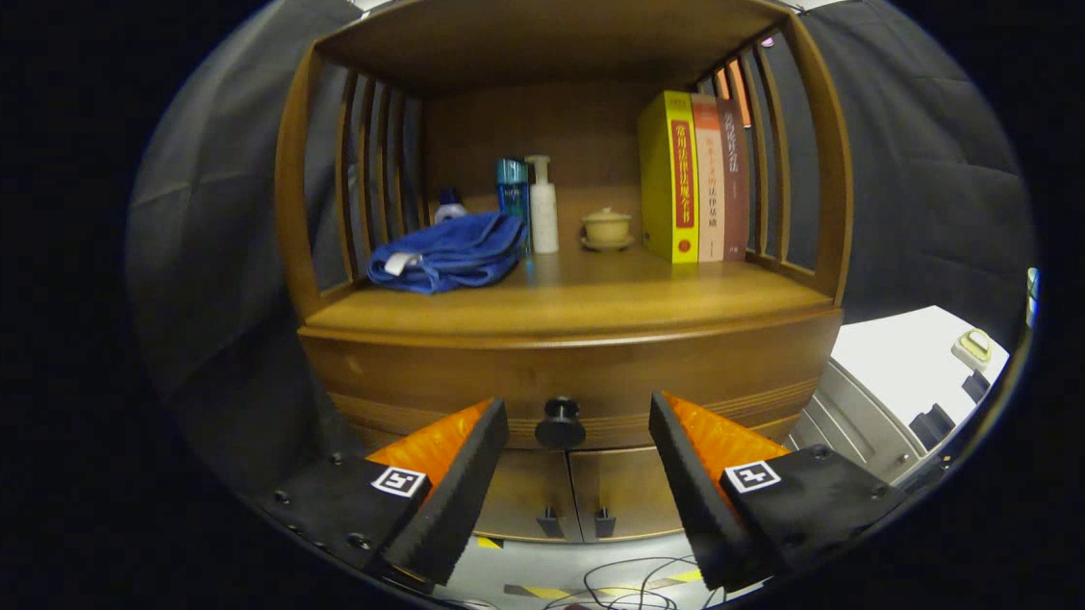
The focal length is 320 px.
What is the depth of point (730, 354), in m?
0.230
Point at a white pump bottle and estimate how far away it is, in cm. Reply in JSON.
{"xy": [542, 204], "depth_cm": 51.7}
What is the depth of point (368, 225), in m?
0.369
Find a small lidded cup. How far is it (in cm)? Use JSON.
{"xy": [607, 228], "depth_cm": 49.2}
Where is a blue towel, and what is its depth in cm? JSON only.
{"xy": [448, 252], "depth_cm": 34.1}
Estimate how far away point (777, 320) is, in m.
0.228
